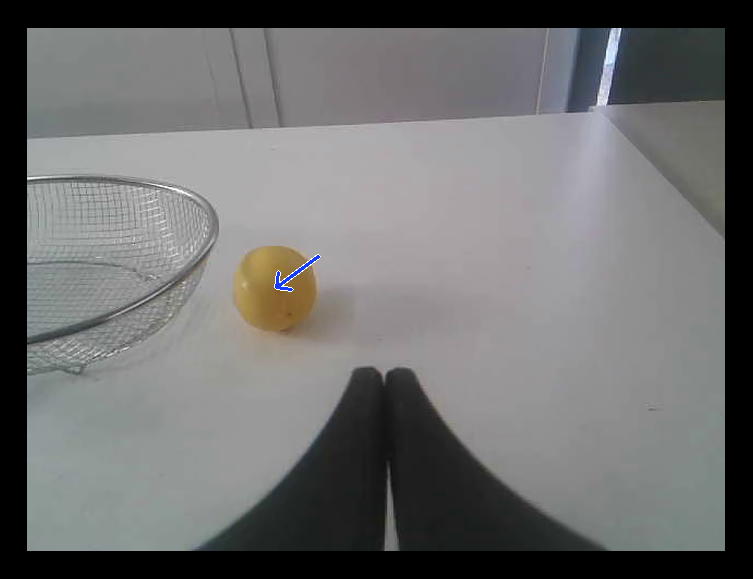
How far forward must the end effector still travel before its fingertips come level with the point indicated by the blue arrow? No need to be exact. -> 9 inches from the fingertips.
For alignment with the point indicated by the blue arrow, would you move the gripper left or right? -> I'm going with left.
